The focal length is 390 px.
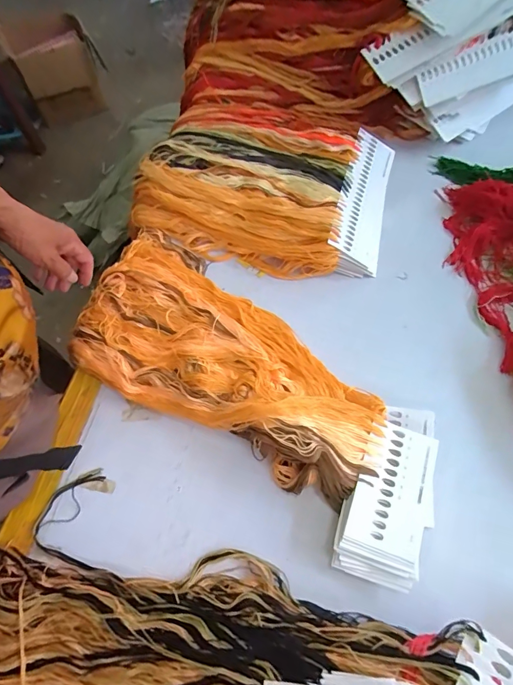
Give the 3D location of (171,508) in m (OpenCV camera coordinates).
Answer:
(-0.098, 0.193, 0.455)

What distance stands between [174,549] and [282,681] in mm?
161

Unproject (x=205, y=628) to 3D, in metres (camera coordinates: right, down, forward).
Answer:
(-0.048, 0.270, 0.369)

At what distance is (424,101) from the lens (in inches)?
25.24

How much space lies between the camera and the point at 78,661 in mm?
357

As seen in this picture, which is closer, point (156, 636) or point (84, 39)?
point (156, 636)

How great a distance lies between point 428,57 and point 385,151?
137 mm

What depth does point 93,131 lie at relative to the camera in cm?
175.0

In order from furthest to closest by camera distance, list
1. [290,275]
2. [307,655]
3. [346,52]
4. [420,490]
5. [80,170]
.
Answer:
[80,170] > [346,52] > [290,275] > [420,490] > [307,655]

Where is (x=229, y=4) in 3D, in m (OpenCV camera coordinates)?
(-0.050, -0.639, 0.740)

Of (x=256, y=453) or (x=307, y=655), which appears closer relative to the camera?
(x=307, y=655)

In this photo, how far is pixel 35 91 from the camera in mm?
1752

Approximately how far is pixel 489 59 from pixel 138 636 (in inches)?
35.37

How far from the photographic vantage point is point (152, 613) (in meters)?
0.38

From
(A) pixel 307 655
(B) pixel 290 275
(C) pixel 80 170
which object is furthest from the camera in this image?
(C) pixel 80 170

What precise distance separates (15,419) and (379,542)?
368mm

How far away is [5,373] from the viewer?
33.1 cm

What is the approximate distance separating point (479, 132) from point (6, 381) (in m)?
0.82

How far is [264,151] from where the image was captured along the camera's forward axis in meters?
0.65

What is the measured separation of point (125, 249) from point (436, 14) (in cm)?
56.6

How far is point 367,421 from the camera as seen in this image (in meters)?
0.43

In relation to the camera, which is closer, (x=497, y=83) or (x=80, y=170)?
(x=497, y=83)

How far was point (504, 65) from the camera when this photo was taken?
62.4 centimetres
